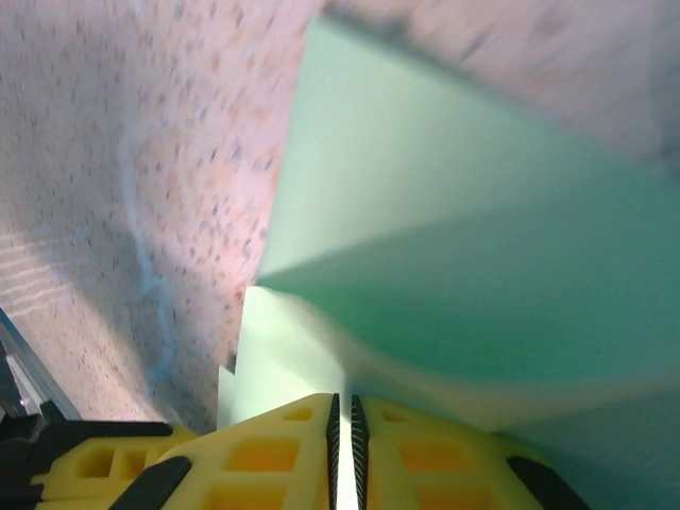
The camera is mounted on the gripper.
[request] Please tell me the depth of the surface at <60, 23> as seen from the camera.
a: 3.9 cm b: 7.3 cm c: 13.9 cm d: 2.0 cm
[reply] c: 13.9 cm
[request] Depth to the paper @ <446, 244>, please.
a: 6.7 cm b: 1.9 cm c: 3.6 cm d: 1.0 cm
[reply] a: 6.7 cm
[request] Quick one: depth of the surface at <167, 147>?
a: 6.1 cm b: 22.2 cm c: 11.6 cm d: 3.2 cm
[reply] c: 11.6 cm
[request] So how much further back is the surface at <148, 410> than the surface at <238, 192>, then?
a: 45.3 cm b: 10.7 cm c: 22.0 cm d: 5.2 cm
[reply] b: 10.7 cm
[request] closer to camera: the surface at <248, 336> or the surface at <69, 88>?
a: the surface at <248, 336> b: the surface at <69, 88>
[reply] a: the surface at <248, 336>
